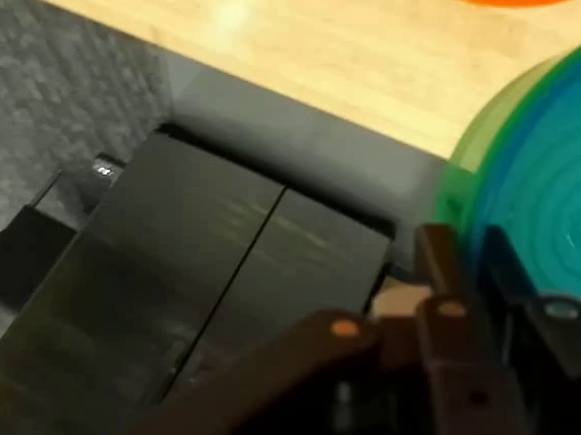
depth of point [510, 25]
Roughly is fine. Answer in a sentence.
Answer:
Point [510, 25] sits about 0.3 m away.
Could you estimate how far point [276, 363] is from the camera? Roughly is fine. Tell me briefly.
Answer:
0.1 m, roughly.
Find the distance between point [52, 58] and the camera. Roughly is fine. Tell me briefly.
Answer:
Depth: 2.3 m.
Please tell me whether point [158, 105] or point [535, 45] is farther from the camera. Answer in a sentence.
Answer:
It's point [158, 105].
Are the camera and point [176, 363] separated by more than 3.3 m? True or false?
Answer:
false
